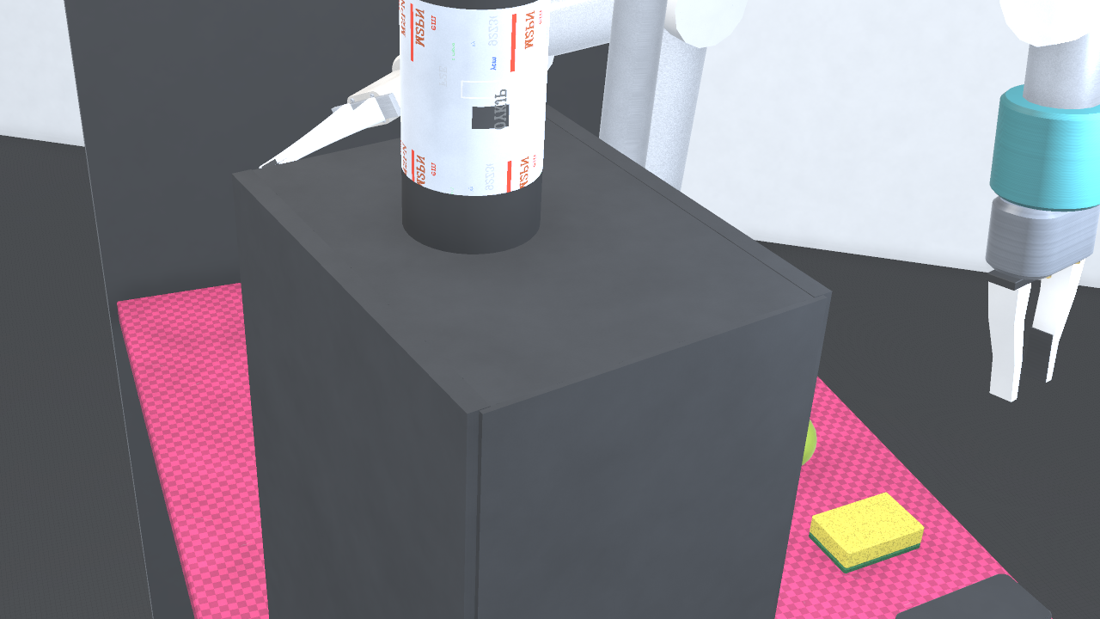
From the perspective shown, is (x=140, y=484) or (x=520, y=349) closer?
(x=520, y=349)

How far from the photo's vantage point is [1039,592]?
2717 millimetres

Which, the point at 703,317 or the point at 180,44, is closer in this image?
the point at 703,317

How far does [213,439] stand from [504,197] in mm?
754

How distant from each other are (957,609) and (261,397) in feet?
2.278

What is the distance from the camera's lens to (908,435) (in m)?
3.142

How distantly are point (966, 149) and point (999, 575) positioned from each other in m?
2.483

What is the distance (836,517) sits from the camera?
1.372 meters

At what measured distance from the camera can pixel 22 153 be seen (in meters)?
4.162

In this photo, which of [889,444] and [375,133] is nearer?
[375,133]

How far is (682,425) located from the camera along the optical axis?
31.64 inches

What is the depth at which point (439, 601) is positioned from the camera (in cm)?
80.6

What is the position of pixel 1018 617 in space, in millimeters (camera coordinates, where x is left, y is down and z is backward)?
(-436, 286, -1291)

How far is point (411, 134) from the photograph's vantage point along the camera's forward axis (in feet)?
2.709

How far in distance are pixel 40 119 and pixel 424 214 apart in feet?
12.145

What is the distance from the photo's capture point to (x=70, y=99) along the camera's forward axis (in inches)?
163.18

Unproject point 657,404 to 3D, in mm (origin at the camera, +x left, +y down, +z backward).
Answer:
(-61, 53, -782)
